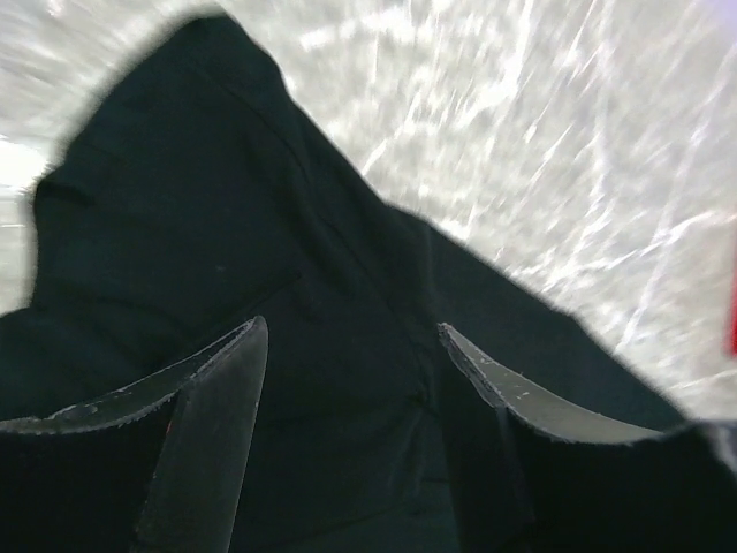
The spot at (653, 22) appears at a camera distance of 45.3 centimetres.
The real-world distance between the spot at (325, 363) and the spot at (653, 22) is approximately 48.1 centimetres.
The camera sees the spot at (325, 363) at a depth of 26.7 centimetres.
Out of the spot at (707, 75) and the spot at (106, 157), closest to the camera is the spot at (106, 157).
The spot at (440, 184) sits 31.9 centimetres from the camera.
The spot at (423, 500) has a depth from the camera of 30.3 centimetres.
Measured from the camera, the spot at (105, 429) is 6.2 centimetres away.
